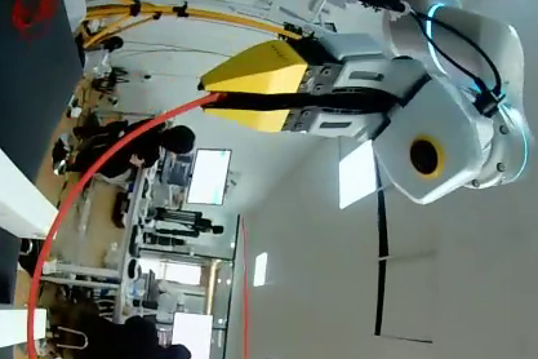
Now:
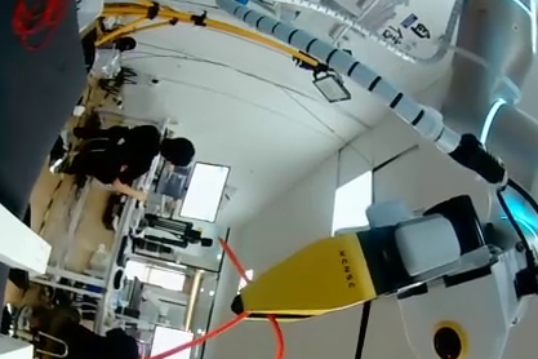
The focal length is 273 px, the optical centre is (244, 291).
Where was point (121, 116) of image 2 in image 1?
[119, 113]
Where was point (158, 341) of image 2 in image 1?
[177, 327]
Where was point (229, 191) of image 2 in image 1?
[233, 177]
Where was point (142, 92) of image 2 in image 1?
[136, 89]
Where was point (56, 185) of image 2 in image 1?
[62, 186]
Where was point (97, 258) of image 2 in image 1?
[110, 257]
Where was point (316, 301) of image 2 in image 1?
[256, 70]
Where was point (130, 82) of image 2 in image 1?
[123, 80]
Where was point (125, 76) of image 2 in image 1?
[117, 76]
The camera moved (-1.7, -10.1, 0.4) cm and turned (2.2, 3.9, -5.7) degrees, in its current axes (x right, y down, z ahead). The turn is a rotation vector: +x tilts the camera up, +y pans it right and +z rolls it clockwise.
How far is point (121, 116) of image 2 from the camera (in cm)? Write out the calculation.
Match in image 1: (119, 113)
Lens distortion: too large to triangulate
Depth by eye ≈ 193.4 cm
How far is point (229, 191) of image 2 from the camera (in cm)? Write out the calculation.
Match in image 1: (233, 177)
Lens distortion: too large to triangulate
Depth by eye ≈ 461.7 cm
